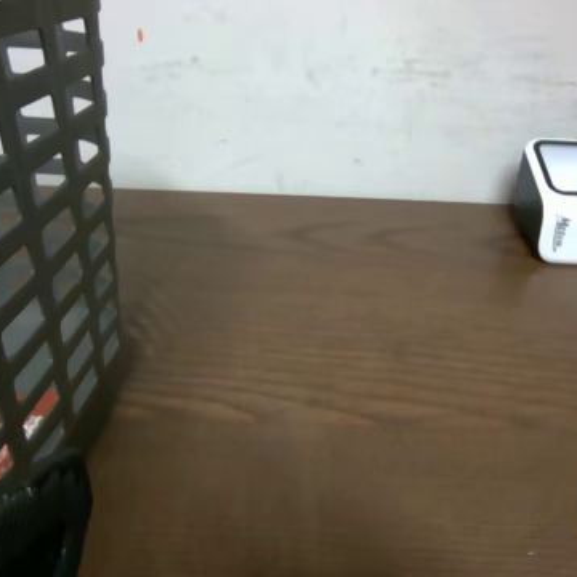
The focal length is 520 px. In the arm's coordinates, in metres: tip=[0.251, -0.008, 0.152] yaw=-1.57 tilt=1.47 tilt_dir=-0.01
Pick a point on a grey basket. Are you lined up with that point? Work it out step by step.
Grey basket: pixel (20, 302)
Going straight down, the gripper lands: below the picture
Error right in the picture ≈ -0.116 m
Error up in the picture ≈ 0.098 m
Picture right, in the arm's axes = (cos(yaw), sin(yaw)) = (cos(-1.57), sin(-1.57)) = (0.001, -1.000)
Picture up, in the arm's axes = (-sin(yaw), cos(yaw)) = (1.000, 0.001)
Move = error right × picture right + error up × picture up = -0.116 × (0.001, -1.000) + 0.098 × (1.000, 0.001) = (0.098, 0.116) m
New position = tip + move = (0.251, -0.008) + (0.098, 0.116) = (0.349, 0.108) m
Distance to move = √(0.098² + 0.116²) = 0.152 m
Lined up (within 0.02 m)? 0.152 ≥ 0.02, so no
